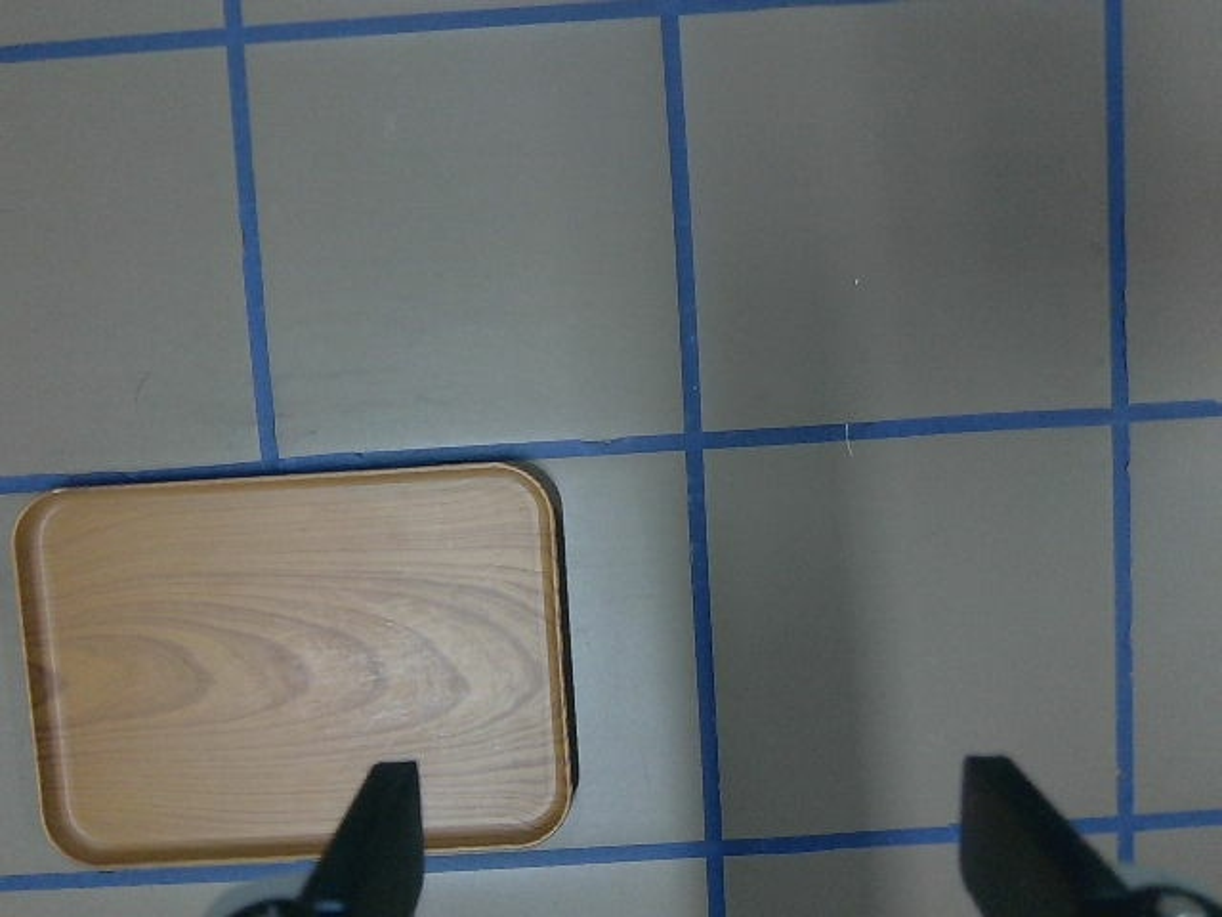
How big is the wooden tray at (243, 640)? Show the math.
True size ≈ 31.1 cm
Opposite edges: (29, 681), (563, 651)
Size in the image = sqrt((563 - 29)^2 + (681 - 651)^2) = 535 px
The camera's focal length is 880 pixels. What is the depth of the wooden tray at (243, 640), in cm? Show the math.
Distance = focal length * true size / size in the image = 880 * 31.1 / 535 = 51.2 cm
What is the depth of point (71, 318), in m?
0.50
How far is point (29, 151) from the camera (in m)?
0.49
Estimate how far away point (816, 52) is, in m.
0.49
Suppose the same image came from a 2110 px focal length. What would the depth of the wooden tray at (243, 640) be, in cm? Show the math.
Distance = focal length * true size / size in the image = 2110 * 31.1 / 535 = 122.7 cm
